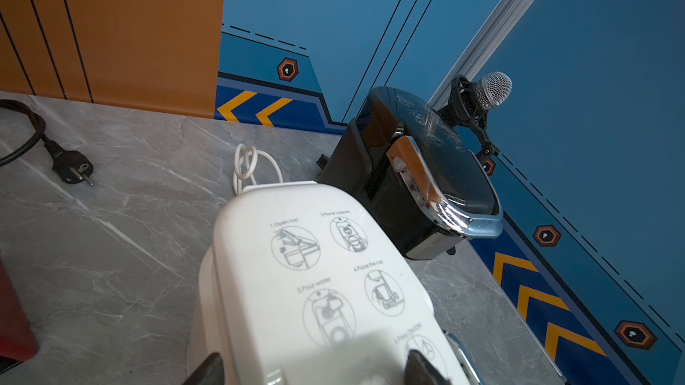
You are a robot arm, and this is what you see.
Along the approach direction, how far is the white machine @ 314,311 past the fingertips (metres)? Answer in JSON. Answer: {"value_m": 0.012}
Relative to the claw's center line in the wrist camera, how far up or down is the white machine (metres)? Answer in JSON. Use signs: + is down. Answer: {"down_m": -0.014}
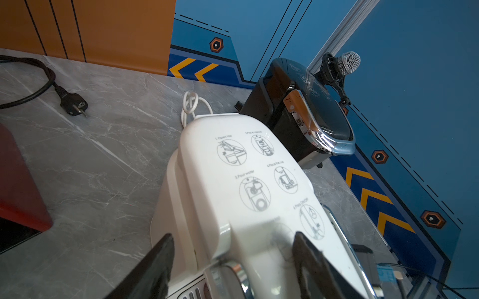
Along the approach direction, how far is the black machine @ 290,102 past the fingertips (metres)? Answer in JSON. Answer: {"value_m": 0.193}
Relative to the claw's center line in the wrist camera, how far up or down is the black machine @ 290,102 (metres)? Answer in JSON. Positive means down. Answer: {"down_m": -0.030}
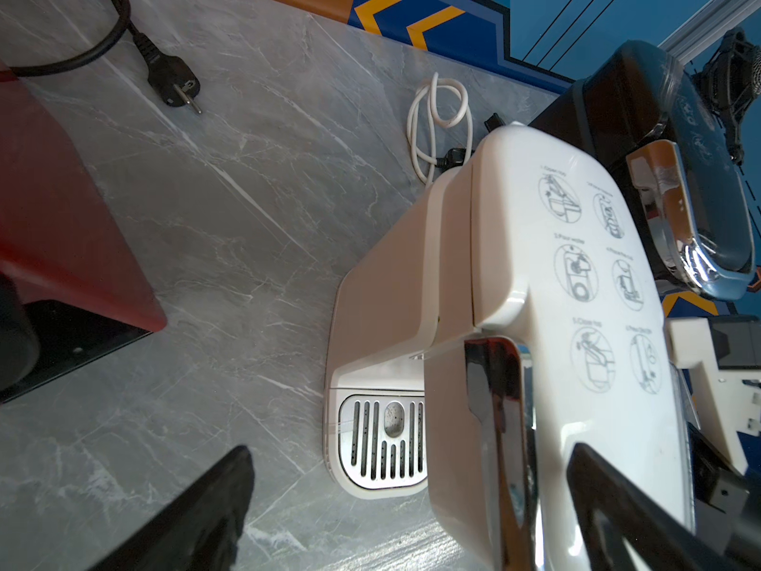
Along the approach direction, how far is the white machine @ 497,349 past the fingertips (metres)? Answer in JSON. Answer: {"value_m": 0.026}
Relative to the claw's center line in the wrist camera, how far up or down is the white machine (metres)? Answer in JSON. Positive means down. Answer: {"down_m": -0.018}
